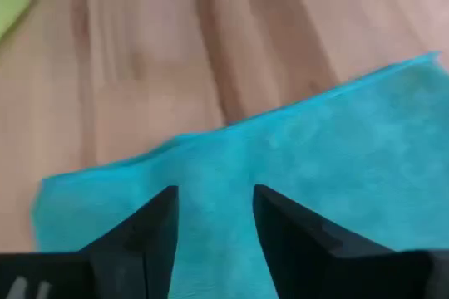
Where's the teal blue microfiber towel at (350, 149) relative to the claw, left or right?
Right
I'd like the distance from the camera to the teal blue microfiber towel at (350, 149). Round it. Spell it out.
Seven inches
